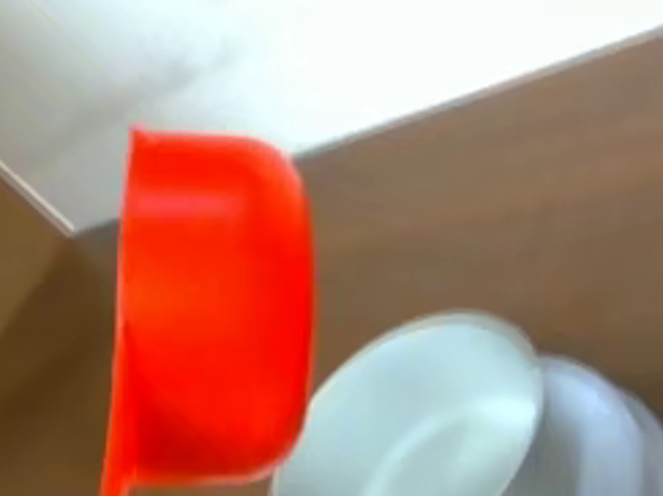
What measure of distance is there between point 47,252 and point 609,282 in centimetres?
83.7

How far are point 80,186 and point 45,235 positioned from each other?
0.117 metres

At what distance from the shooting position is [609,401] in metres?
0.367

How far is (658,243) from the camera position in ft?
1.555

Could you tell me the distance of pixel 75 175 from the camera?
1.050 meters

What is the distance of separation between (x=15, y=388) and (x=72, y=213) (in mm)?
305

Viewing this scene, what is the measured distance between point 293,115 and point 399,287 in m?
0.283

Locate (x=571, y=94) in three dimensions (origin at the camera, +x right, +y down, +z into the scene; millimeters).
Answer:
(150, -100, 622)

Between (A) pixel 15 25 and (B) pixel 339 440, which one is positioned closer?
(B) pixel 339 440

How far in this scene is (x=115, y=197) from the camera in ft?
3.443

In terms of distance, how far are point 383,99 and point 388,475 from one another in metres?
0.419

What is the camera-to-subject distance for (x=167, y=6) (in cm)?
77.1

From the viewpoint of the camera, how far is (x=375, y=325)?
0.574m

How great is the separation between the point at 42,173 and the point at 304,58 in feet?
1.551

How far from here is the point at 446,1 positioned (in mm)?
664

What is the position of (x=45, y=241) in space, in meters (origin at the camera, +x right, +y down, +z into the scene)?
(-0.382, -0.009, 1.141)

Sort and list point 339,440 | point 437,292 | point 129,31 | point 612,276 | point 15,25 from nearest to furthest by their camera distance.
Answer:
1. point 339,440
2. point 612,276
3. point 437,292
4. point 129,31
5. point 15,25

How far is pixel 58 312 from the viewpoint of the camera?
0.968m

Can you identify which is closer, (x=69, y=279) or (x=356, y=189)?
(x=356, y=189)

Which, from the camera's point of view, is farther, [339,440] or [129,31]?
[129,31]

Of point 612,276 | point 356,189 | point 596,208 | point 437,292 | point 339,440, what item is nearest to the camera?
point 339,440

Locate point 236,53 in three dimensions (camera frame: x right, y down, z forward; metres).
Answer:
(-0.086, -0.172, 0.785)

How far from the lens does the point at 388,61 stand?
725mm
